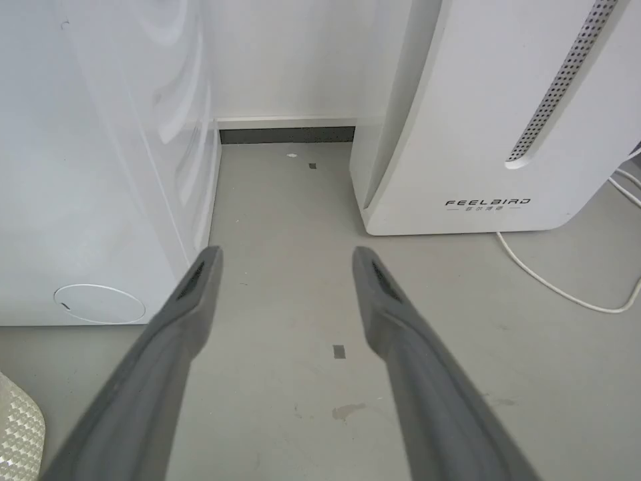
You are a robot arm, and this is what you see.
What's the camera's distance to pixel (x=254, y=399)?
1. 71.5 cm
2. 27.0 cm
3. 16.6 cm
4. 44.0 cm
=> 4
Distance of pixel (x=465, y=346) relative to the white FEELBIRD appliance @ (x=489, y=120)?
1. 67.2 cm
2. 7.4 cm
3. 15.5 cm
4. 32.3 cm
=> 4
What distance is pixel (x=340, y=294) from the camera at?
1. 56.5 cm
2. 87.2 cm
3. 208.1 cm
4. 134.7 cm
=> 1
